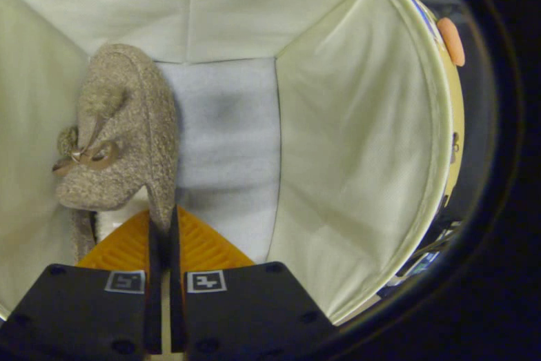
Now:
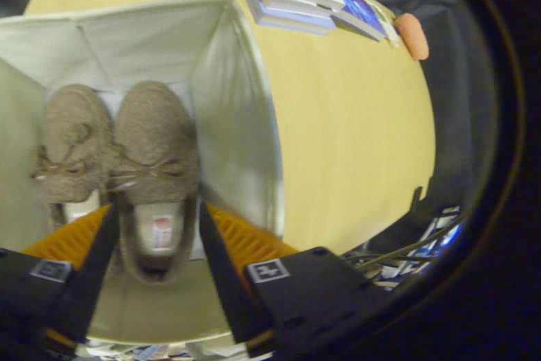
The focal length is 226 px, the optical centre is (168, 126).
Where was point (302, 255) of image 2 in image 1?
on the gripper
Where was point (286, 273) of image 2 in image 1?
on the gripper
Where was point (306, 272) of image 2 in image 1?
on the gripper
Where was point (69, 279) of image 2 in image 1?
on the gripper
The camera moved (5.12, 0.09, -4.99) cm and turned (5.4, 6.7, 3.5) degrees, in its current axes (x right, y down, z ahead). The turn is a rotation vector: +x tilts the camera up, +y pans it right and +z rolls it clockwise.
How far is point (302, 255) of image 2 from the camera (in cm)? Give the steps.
Same point in image 1: it moves with the camera, so can't triangulate
Depth ≈ 6.4 cm
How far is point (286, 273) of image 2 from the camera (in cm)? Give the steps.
Same point in image 1: it moves with the camera, so can't triangulate
Depth ≈ 5.6 cm
